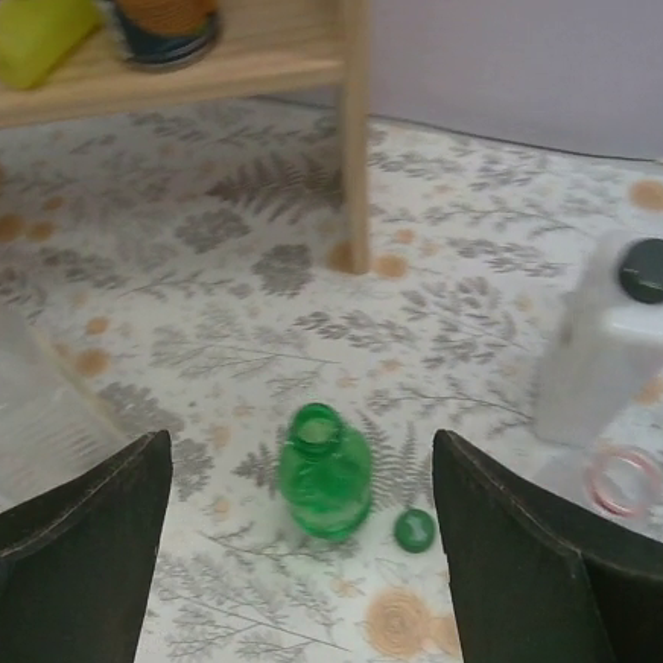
Suppose a robot labels objects in order along a horizontal pass, and the yellow bottle at (23, 35) gets an earlier label than the slim bottle at (324, 467). Did it start at the right or left?
Answer:
left
Someone named the side of the yellow bottle at (23, 35) that the slim bottle at (324, 467) is on and got it right. Which side did they name, right or left?
Answer:
right
If paint floods the photo upward from the bottom, does the yellow bottle at (23, 35) stay clear of it longer than the slim bottle at (324, 467)?
Answer:
yes
